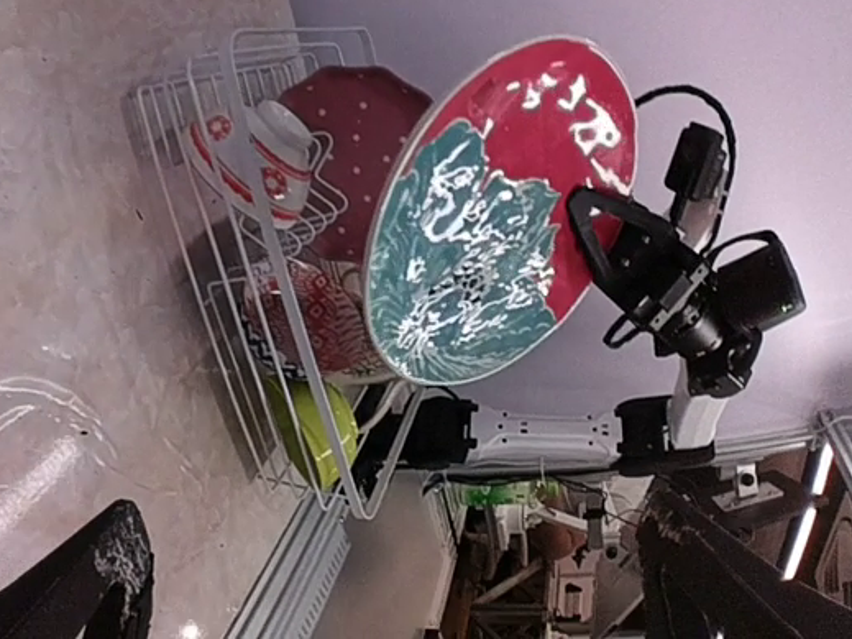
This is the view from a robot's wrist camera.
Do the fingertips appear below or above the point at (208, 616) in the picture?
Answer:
The fingertips appear above the point at (208, 616) in the picture.
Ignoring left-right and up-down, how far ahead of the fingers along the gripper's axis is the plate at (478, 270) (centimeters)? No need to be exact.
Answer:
About 23 cm, forward only.
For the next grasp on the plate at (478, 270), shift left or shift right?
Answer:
The plate at (478, 270)? right.
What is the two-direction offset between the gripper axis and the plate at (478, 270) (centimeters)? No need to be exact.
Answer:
You'd move 5 cm right and 7 cm down.
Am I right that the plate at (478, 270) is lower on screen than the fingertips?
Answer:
No.
